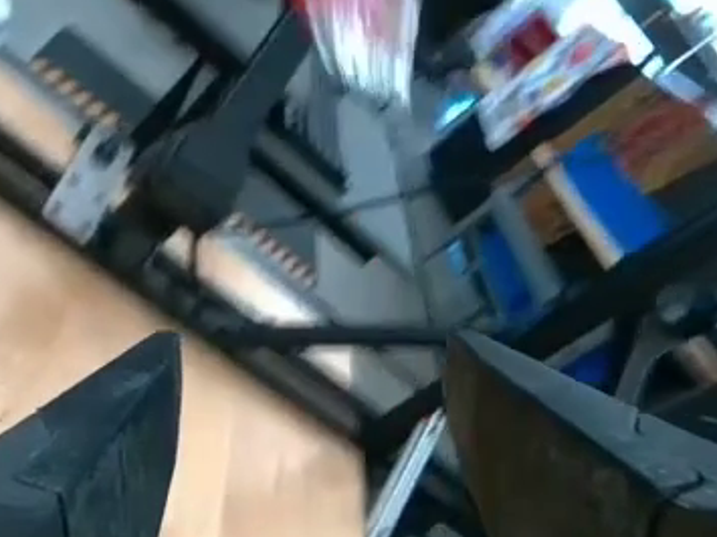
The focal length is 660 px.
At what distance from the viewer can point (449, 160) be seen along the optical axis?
5.394m

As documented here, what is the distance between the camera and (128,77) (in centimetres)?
263.6

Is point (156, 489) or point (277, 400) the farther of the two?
point (277, 400)

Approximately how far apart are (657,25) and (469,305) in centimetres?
217.0

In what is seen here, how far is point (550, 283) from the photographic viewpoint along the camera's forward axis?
3239mm

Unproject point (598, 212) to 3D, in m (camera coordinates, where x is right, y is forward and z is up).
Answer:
(1.130, 3.331, 0.270)

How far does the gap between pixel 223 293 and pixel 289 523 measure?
24.2 cm

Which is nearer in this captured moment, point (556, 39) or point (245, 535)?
point (245, 535)

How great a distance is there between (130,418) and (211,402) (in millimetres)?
558

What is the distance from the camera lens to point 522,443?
85mm

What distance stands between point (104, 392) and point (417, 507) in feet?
2.570

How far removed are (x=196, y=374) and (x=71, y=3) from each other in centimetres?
260.1

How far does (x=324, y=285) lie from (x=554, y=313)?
235.0cm

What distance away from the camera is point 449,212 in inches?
188.56

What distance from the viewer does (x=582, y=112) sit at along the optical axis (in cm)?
457.4

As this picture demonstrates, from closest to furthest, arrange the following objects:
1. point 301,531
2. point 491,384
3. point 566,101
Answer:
point 491,384 → point 301,531 → point 566,101

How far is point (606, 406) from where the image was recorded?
3.23 inches

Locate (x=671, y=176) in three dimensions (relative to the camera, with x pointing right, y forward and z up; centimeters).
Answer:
(176.0, 401.9, 53.0)

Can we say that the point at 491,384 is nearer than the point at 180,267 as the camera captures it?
Yes

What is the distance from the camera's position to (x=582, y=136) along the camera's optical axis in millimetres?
4517

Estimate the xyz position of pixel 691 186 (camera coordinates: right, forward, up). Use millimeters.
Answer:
(1832, 3947, 462)

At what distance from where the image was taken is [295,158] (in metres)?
0.956

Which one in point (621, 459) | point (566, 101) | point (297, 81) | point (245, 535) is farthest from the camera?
point (566, 101)
